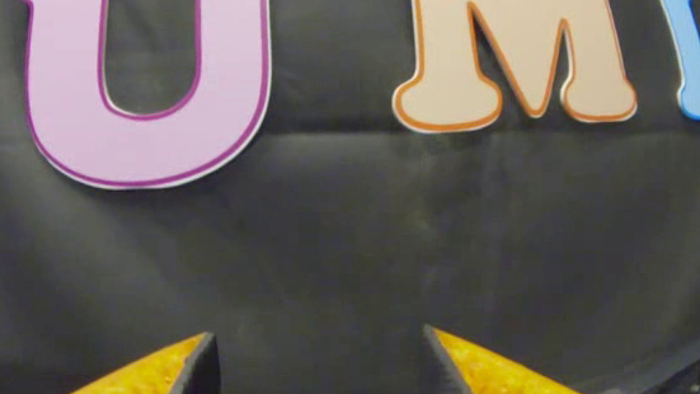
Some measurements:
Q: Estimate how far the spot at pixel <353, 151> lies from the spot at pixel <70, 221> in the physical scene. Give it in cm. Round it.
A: 22
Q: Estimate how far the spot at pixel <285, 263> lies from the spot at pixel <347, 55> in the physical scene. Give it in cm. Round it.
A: 17
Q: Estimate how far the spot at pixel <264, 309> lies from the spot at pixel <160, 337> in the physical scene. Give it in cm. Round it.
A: 8
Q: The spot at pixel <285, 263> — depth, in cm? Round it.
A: 28
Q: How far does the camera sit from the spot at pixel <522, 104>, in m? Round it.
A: 0.30
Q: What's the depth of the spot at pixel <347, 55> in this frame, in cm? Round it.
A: 28
